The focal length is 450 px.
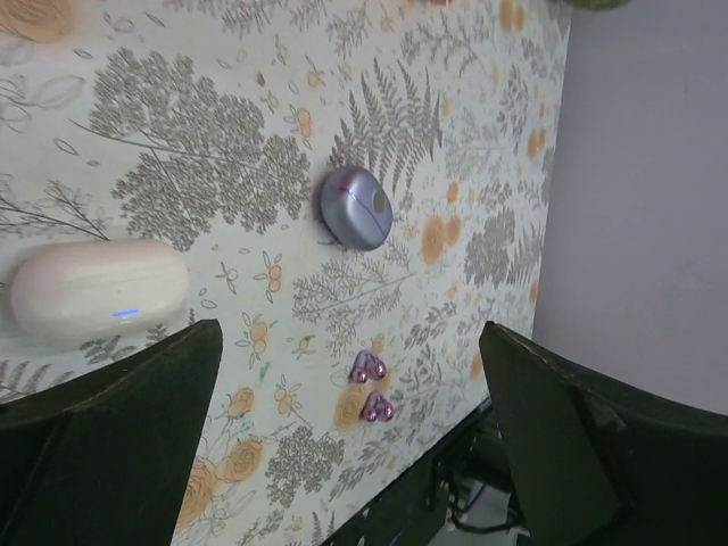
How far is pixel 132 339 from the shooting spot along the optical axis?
20.9 centimetres

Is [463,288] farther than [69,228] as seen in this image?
Yes

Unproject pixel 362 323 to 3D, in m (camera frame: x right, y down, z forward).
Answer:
(0.006, 0.037, 0.354)

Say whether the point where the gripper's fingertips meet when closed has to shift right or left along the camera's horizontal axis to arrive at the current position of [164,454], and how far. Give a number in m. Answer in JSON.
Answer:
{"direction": "left", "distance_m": 0.044}

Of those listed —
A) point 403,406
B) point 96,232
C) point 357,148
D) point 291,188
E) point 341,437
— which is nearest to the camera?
point 96,232

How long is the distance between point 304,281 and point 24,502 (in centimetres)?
23.4

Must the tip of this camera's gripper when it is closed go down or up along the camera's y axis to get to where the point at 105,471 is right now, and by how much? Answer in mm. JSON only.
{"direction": "down", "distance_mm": 18}

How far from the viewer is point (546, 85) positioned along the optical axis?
23.94 inches

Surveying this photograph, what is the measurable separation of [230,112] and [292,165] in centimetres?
5.1

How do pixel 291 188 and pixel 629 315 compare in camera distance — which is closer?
pixel 291 188

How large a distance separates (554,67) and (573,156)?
5.88 inches

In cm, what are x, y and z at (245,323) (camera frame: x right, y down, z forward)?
(-6.4, 2.7, 26.1)

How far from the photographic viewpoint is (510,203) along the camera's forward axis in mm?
568

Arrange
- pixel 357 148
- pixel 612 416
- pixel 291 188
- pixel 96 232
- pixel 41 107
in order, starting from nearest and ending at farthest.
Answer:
pixel 612 416, pixel 41 107, pixel 96 232, pixel 291 188, pixel 357 148

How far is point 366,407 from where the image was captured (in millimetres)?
374

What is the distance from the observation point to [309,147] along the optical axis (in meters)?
0.278

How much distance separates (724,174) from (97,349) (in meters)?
0.757

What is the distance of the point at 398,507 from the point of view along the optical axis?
463 mm

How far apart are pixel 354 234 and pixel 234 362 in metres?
0.108

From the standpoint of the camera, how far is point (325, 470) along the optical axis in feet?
1.140

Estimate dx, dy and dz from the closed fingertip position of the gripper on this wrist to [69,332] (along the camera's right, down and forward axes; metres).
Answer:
(-0.106, 0.003, 0.017)

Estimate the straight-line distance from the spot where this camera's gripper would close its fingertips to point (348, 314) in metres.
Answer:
0.189

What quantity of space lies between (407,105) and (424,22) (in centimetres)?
6.9

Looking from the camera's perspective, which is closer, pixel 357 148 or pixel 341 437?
pixel 357 148

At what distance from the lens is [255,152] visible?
246 millimetres

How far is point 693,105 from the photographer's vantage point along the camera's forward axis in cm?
60.9

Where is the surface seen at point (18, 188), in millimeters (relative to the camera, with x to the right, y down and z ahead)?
(-126, -33, 165)
